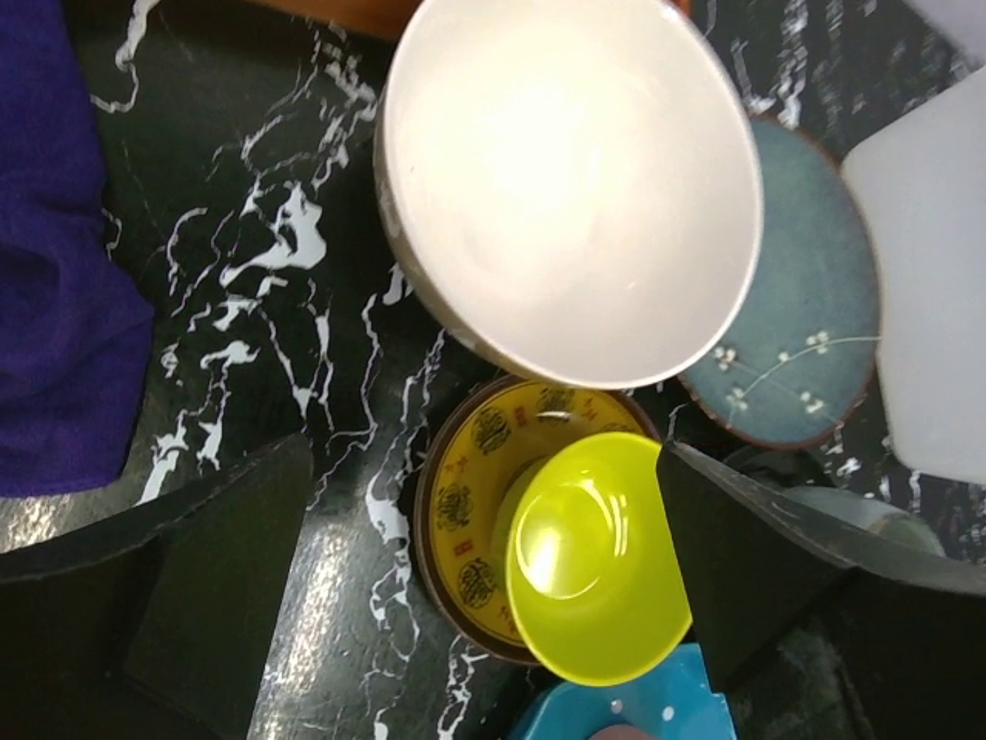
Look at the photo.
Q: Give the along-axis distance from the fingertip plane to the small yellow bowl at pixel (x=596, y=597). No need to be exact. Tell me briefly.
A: It's 3 cm.
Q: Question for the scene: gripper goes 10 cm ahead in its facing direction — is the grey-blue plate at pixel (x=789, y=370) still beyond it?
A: Yes.
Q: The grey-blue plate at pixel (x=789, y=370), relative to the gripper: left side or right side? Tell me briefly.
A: The answer is right.
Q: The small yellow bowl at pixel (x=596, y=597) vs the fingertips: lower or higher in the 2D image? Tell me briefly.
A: In the 2D image, the small yellow bowl at pixel (x=596, y=597) appears lower than the fingertips.
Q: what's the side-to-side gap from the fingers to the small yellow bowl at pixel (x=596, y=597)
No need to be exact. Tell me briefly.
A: Approximately 5 cm right.
